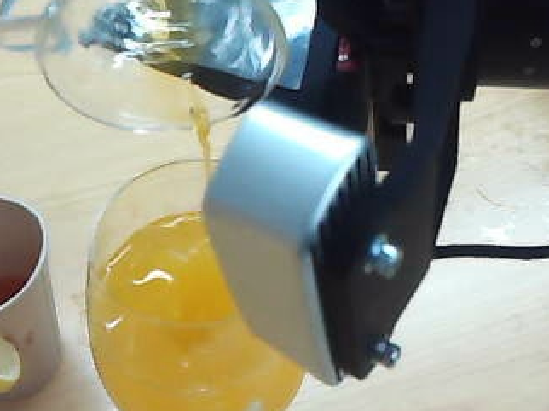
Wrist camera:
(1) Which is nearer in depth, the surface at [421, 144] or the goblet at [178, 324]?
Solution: The surface at [421, 144]
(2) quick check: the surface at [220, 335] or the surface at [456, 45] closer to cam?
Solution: The surface at [456, 45]
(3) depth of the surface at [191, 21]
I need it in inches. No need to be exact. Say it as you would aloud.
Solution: Seven inches
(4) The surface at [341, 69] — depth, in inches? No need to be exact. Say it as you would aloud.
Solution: Seven inches
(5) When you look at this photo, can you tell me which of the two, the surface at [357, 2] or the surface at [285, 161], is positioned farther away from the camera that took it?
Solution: The surface at [357, 2]
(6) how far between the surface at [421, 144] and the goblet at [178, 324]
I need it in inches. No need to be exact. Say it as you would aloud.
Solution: Five inches
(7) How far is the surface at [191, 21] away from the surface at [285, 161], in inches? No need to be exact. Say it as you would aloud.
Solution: Three inches
